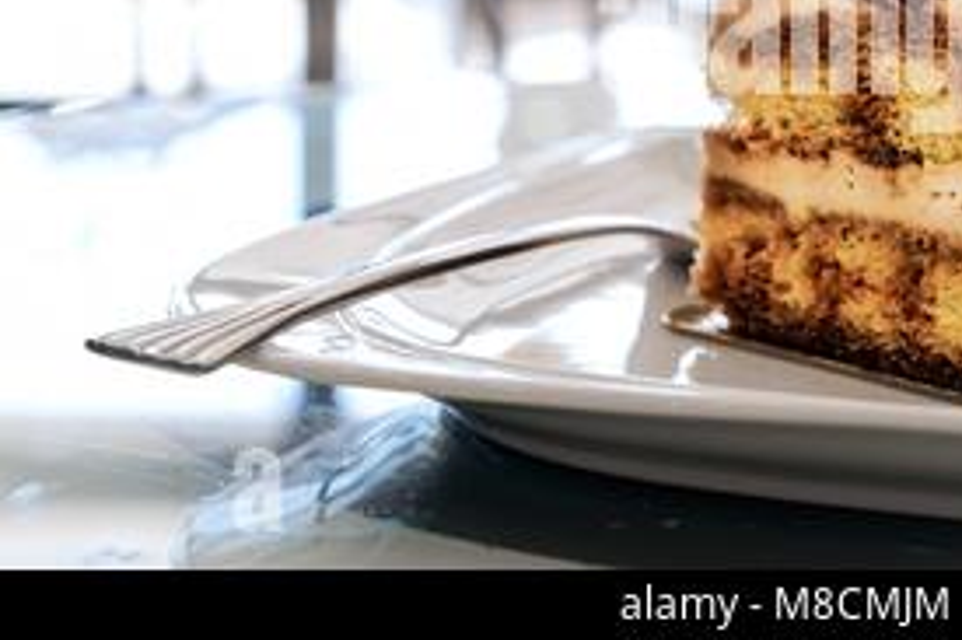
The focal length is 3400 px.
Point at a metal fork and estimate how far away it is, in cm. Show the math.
Position in the image: (348, 288)
Edge pixels: (96, 351), (683, 232)
Apparent size = √((683 − 96)² + (351 − 232)²) = 599 px
Actual size ≈ 9.7 cm
Distance from the camera = focal length × actual size / apparent size = 3400 × 9.7 / 599 = 55.1 cm
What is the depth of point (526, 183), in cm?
71.1
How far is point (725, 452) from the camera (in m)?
0.523
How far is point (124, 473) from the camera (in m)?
0.539
